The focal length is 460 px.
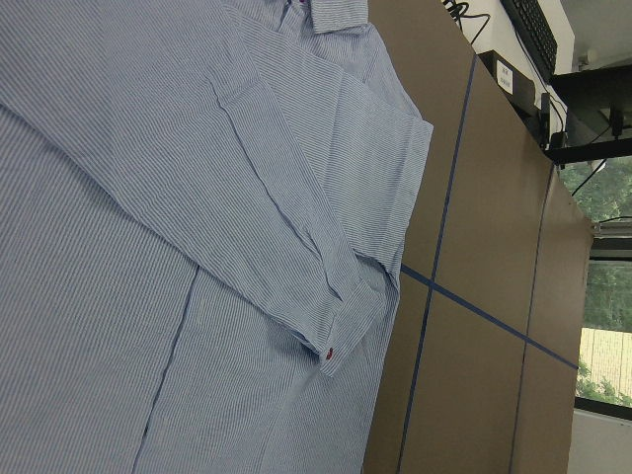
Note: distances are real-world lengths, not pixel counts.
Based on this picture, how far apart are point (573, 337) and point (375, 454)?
2.791ft

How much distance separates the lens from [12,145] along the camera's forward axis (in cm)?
28.2

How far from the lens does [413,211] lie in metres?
0.623

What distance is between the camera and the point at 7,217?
28.0 centimetres

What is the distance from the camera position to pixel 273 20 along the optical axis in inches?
17.17

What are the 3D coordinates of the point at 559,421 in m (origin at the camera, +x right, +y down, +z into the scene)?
(0.582, 0.435, 1.098)

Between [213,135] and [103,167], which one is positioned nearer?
[103,167]

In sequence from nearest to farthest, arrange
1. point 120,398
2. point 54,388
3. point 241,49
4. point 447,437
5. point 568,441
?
point 54,388 → point 120,398 → point 241,49 → point 447,437 → point 568,441

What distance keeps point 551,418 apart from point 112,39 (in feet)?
3.732

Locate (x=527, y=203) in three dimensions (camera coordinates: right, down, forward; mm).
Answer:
(432, -73, 938)

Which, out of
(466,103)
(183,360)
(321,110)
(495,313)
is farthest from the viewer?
(495,313)

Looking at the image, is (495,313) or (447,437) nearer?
(447,437)

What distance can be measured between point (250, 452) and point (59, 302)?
219 millimetres

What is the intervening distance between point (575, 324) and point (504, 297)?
0.487m

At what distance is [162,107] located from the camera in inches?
13.81

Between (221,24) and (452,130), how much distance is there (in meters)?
0.425

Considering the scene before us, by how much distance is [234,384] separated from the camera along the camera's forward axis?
40.5 centimetres

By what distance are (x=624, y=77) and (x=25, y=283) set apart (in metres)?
1.049

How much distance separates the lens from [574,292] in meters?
1.184

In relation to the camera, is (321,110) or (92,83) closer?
(92,83)

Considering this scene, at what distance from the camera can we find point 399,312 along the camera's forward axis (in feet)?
1.964

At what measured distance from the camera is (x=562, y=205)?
1.113m

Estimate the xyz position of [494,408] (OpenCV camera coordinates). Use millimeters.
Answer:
(315, 299, 814)
